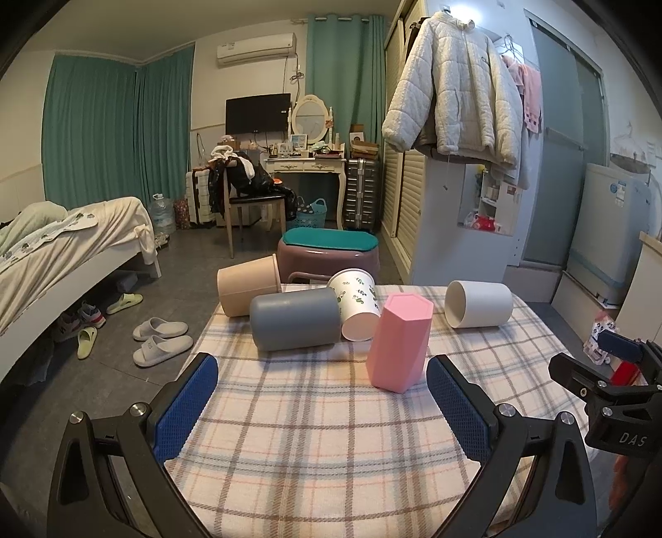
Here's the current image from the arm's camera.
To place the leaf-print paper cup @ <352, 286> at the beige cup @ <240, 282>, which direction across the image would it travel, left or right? left
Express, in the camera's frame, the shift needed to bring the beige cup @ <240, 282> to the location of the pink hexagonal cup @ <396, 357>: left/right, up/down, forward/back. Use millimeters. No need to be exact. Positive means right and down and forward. (186, 74, -100)
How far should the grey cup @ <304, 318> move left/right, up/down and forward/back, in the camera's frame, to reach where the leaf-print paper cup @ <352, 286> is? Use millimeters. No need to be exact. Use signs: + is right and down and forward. (60, -35, 49)
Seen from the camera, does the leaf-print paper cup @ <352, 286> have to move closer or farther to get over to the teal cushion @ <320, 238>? farther
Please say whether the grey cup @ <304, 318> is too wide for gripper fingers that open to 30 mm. Yes
